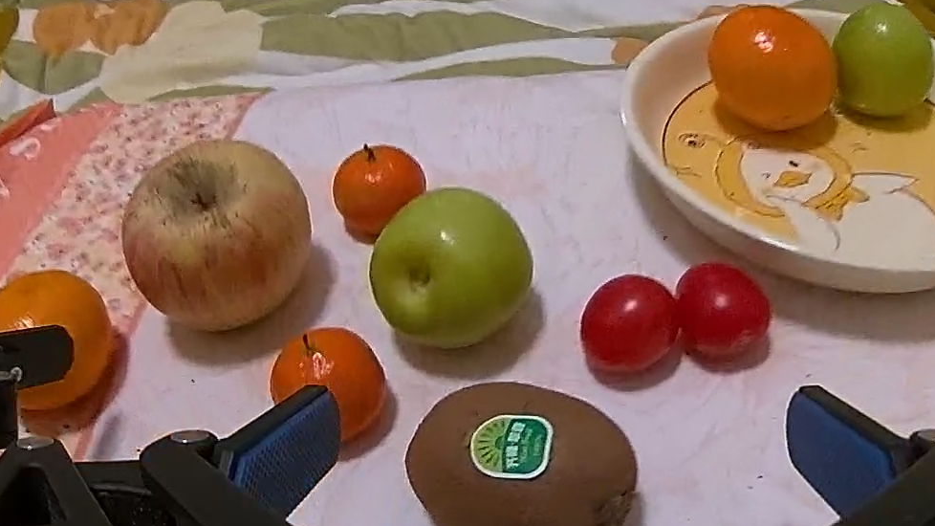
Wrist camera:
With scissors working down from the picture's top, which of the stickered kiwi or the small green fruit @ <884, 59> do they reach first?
the small green fruit
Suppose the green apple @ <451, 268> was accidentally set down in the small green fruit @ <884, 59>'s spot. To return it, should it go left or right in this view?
left
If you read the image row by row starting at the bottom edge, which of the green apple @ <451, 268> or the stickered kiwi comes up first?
the stickered kiwi
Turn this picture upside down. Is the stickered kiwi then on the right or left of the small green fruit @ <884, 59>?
right
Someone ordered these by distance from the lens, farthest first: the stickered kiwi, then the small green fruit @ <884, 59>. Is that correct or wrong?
wrong
